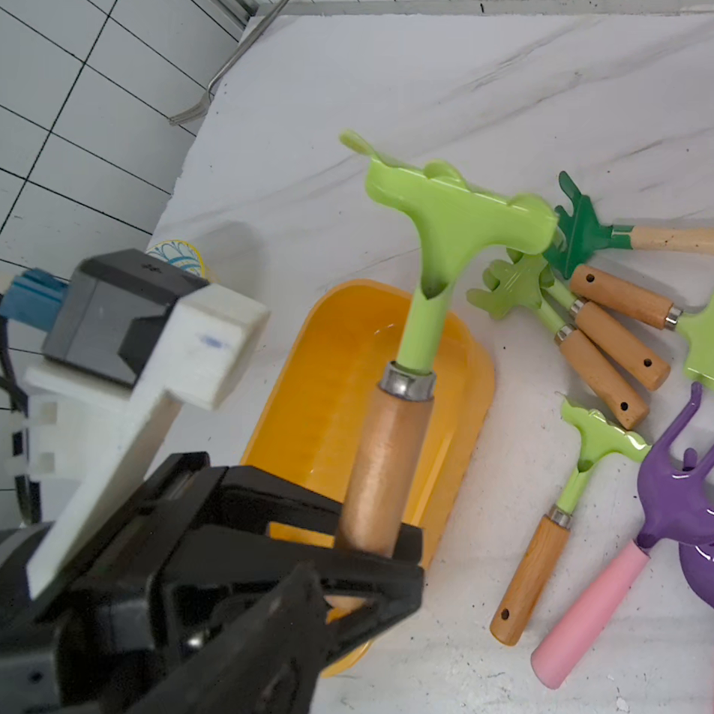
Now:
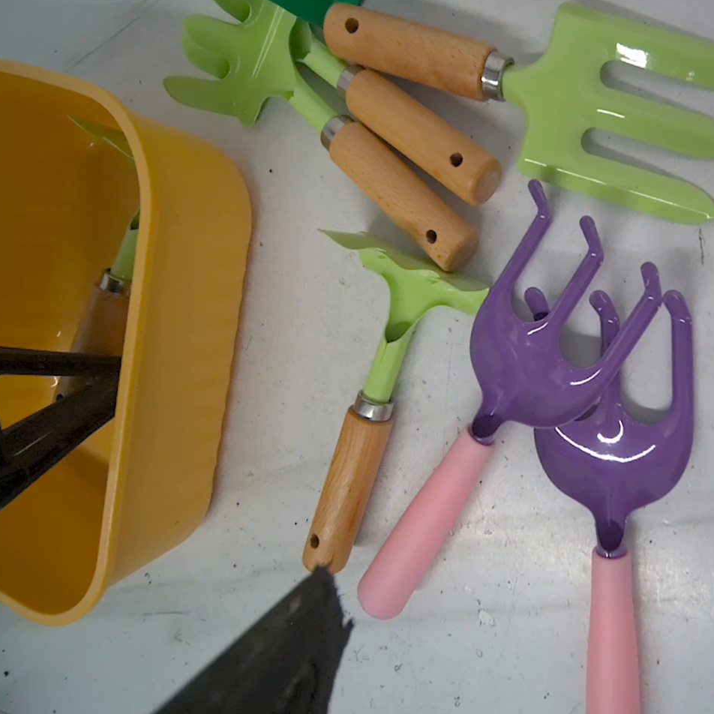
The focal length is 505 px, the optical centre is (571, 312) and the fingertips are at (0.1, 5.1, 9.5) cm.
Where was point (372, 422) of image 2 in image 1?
[561, 528]
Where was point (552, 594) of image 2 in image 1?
[679, 688]
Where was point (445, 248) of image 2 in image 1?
[632, 415]
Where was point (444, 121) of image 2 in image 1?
[635, 337]
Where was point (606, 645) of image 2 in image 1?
out of view
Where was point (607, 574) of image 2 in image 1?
out of view
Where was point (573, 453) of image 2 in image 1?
[708, 568]
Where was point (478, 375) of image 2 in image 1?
[643, 503]
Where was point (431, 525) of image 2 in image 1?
[598, 612]
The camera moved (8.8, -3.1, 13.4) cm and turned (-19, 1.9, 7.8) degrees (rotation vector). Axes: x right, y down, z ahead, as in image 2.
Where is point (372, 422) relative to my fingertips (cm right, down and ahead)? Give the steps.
Match in image 1: (561, 528)
Lens distortion: small
Without the rotation = (561, 528) rotated by (19, -1.9, -7.8) degrees = (562, 350)
Parallax in x = 562 - 372 = 190 px
Pixels from centre = 562 - 571 = -9 px
Depth = (focal length * move right - pixels from centre * move ahead) / parallax = (505 * 8.8 - (-9) * 13.4) / 190 = (4444 - (-120.6)) / 190 = 4564.6 / 190 = 24.0 cm
Right of the camera ≈ -9.4 cm
Down from the camera ≈ 4.9 cm
Offset = (right, down, depth) - fingertips = (-9.4, 4.9, 24.0) - (0.1, 5.1, 9.5) = (-9.5, -0.2, 14.5) cm
Would the fingertips close on that exact spot? no
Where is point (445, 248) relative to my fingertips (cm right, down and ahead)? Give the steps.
Match in image 1: (632, 415)
Lens distortion: small
Without the rotation = (632, 415) rotated by (19, -1.9, -7.8) degrees = (616, 238)
Parallax in x = 616 - 445 = 171 px
Pixels from centre = 616 - 571 = 45 px
Depth = (focal length * move right - pixels from centre * move ahead) / parallax = (505 * 8.8 - 45 * 13.4) / 171 = (4444 - 603) / 171 = 3841 / 171 = 22.5 cm
Right of the camera ≈ -5.6 cm
Down from the camera ≈ -2.7 cm
Offset = (right, down, depth) - fingertips = (-5.6, -2.7, 22.5) - (0.1, 5.1, 9.5) = (-5.7, -7.8, 13.0) cm
Would the fingertips close on that exact spot? no
